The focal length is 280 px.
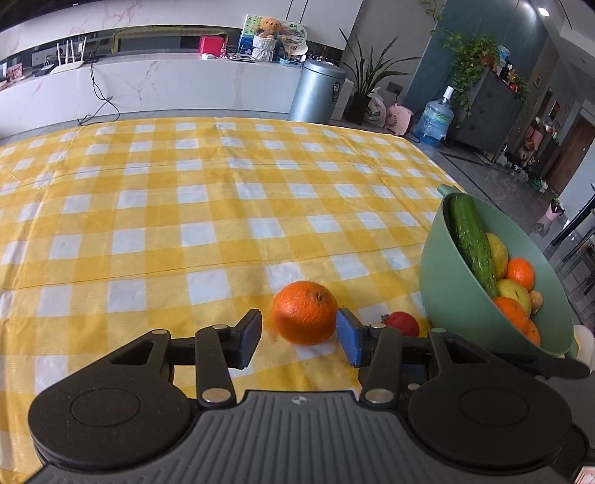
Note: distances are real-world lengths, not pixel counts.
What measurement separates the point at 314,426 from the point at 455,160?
2.670m

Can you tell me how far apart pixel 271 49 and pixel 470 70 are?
186.0 cm

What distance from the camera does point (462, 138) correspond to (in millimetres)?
2350

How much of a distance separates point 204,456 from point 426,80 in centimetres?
282.1

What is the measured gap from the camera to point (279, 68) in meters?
1.389

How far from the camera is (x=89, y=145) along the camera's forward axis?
0.276m

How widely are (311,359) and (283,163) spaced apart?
254 mm

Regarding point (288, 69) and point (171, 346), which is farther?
point (288, 69)

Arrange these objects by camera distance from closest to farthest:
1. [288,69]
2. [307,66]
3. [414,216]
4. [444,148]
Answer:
1. [414,216]
2. [307,66]
3. [288,69]
4. [444,148]

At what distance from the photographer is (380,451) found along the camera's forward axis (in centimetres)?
4.2

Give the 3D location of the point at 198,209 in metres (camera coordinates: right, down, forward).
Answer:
(-0.095, -0.037, 0.250)

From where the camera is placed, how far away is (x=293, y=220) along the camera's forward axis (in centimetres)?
27.5

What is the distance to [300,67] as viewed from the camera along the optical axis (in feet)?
4.744

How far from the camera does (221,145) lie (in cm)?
34.2

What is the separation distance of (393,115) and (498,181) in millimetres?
1438

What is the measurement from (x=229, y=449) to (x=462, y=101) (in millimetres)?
2926

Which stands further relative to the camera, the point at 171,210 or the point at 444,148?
the point at 444,148

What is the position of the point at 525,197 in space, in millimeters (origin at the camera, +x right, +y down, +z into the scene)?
(2705, -613, 2445)

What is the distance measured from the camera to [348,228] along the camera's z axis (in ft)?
0.953

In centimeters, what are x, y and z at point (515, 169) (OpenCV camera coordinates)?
(348.8, -127.7, 329.7)

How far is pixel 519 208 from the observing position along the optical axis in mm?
2010

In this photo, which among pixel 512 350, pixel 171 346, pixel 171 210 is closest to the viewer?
pixel 171 346

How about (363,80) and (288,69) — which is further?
(363,80)
